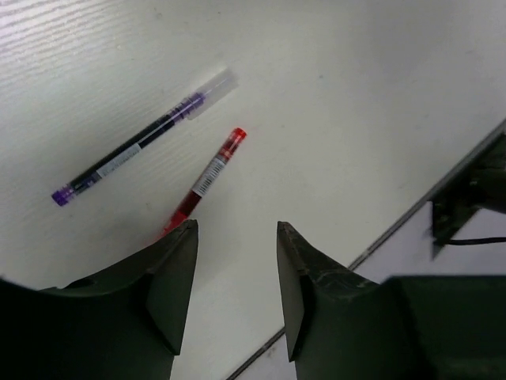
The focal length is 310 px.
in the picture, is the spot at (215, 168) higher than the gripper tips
yes
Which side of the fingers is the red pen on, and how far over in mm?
left by 20 mm
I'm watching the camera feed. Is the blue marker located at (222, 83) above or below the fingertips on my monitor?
above
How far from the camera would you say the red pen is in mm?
~228 mm
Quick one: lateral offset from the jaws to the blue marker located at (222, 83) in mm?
left by 13 mm
